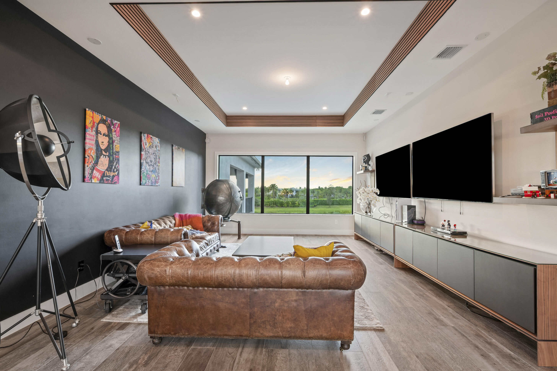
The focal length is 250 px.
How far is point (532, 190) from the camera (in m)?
2.199
